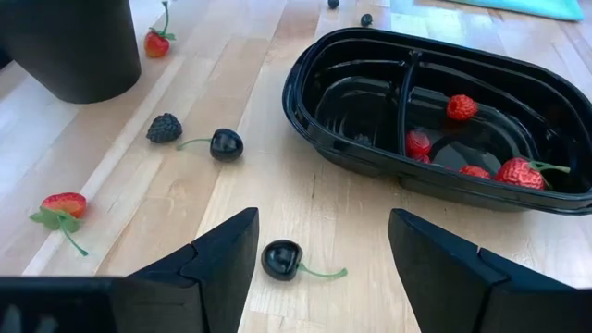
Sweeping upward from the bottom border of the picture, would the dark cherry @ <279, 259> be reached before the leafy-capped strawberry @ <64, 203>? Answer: yes
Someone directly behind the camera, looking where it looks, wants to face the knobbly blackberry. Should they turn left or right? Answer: left
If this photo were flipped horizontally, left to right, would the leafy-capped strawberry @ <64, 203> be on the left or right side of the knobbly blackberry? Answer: right
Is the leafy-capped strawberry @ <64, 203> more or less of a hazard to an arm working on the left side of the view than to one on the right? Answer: more
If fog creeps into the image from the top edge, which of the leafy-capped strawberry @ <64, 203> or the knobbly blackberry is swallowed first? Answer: the knobbly blackberry
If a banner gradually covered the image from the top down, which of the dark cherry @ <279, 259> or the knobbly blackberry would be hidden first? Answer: the knobbly blackberry
